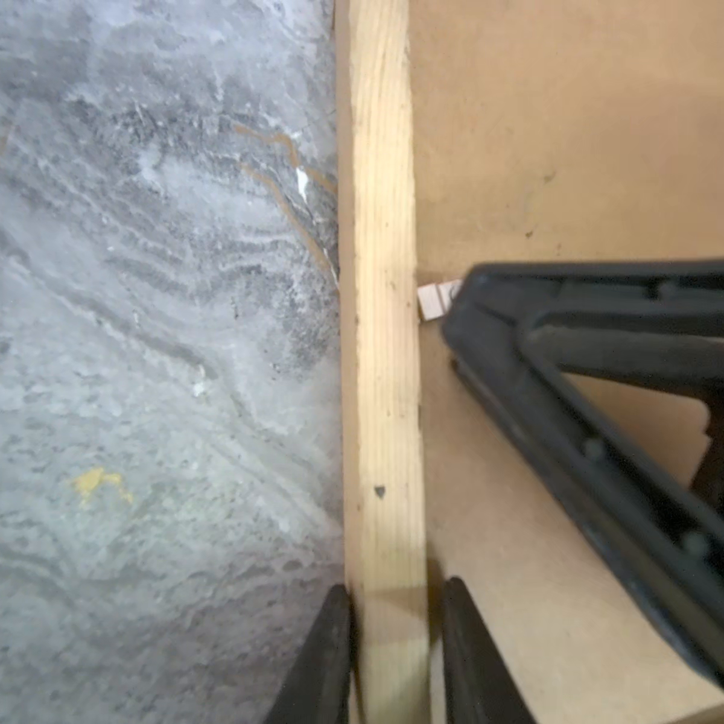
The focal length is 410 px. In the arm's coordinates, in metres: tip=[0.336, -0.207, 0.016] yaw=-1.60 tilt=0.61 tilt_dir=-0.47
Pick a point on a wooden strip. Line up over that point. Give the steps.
Wooden strip: pixel (385, 562)
Going straight down, the gripper lands at: (392, 608)
Error right in the picture ≈ -0.004 m
Error up in the picture ≈ 0.014 m
Picture right, in the arm's axes = (cos(yaw), sin(yaw)) = (cos(-1.60), sin(-1.60)) = (-0.029, -1.000)
Picture up, in the arm's axes = (-sin(yaw), cos(yaw)) = (1.000, -0.029)
Move = error right × picture right + error up × picture up = -0.004 × (-0.029, -1.000) + 0.014 × (1.000, -0.029) = (0.014, 0.004) m
Goal = tip + move = (0.336, -0.207) + (0.014, 0.004) = (0.350, -0.203) m
Distance to move = √(0.014² + 0.004²) = 0.015 m
Already lined up (within 0.02 m)? 0.015 < 0.02, so yes
